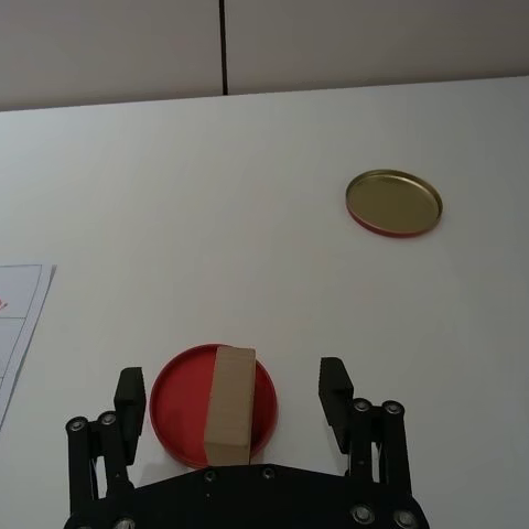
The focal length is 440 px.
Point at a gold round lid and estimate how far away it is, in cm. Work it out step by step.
Location: (393, 201)
Opposite edges: (345, 203), (442, 203)
Size in pixels = 442 − 345 = 97 px
Real size ≈ 7.2 cm
Distance from the camera = focal length × real size / size in pixels = 440 × 7.2 / 97 = 32.7 cm
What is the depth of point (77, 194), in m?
0.337
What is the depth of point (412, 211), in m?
0.318
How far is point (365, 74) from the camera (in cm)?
41.4
